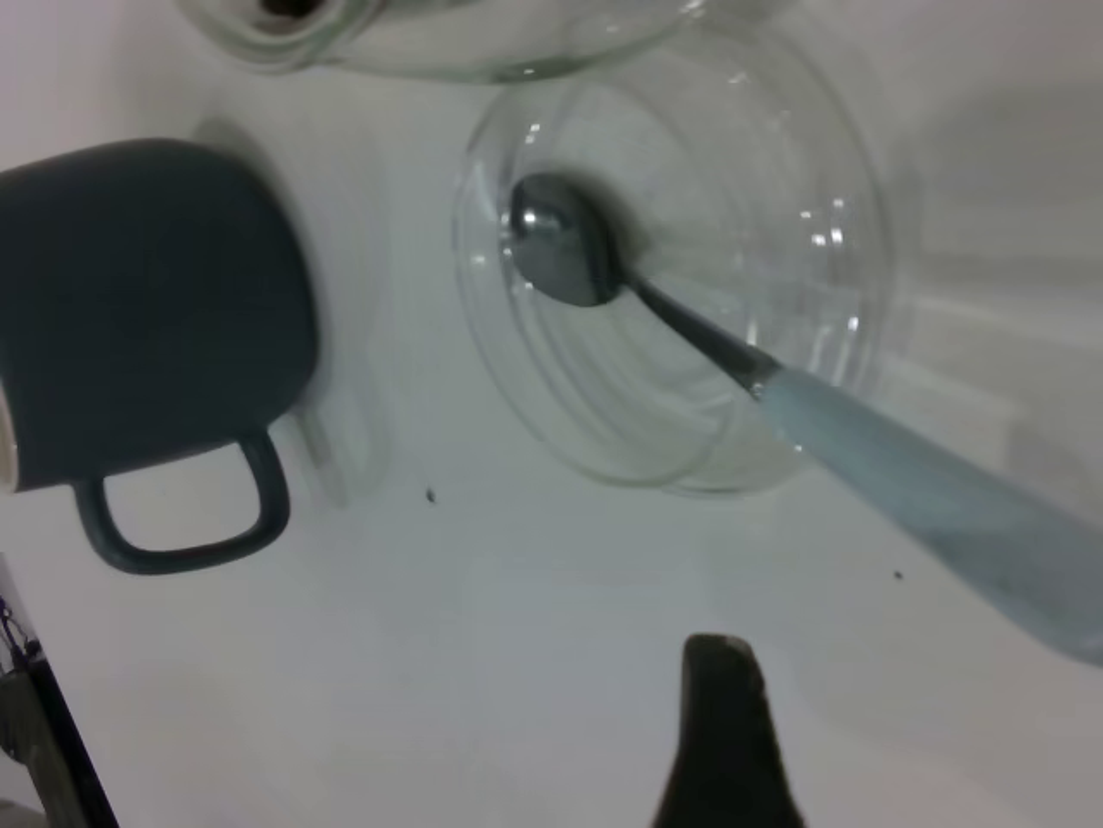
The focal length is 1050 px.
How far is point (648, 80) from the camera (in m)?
0.188
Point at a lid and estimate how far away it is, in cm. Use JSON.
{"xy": [721, 150], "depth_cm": 18.1}
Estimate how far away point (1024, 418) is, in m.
0.156
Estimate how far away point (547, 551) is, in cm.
26.1
